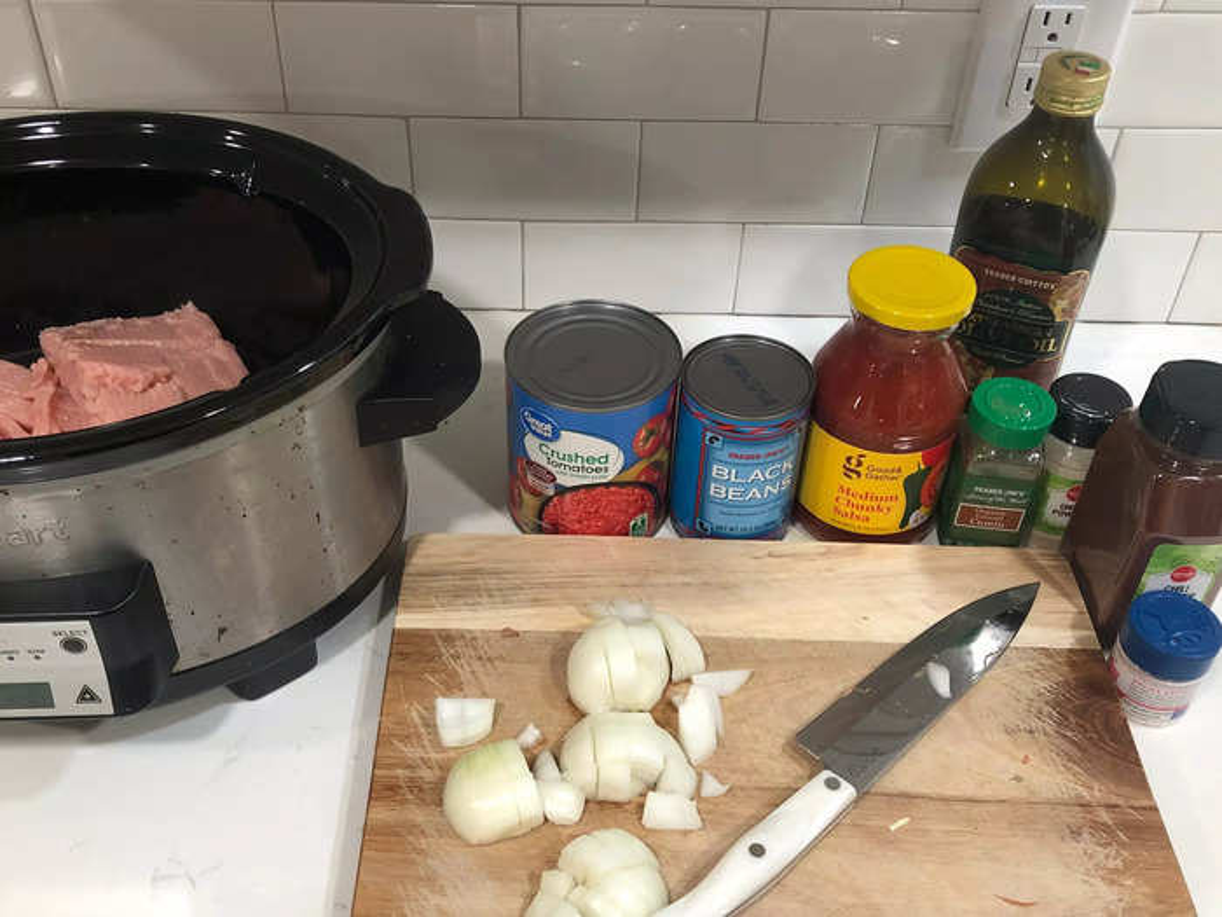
**Question:** If you measured the jar of salsa near (887, 400) with a tape, what would you get along its longest side?
Options: 110 millimeters | 73 millimeters | 248 millimeters | 165 millimeters
**Answer:** 165 millimeters

**Question:** Could you tell me the width of the can of crushed tomatoes near (590, 420)?
Options: 93 millimeters | 52 millimeters
**Answer:** 93 millimeters

**Question:** Would the chef's knife go between two walls 20 millimeters apart?
Options: Yes | No
**Answer:** No

**Question:** Tell me how wide the bottle of olive oil near (1036, 226) is.
Options: 329 millimeters | 166 millimeters | 83 millimeters | 653 millimeters
**Answer:** 83 millimeters

**Question:** Let me know the length of the can of crushed tomatoes near (590, 420).
Options: 68 millimeters | 131 millimeters
**Answer:** 131 millimeters

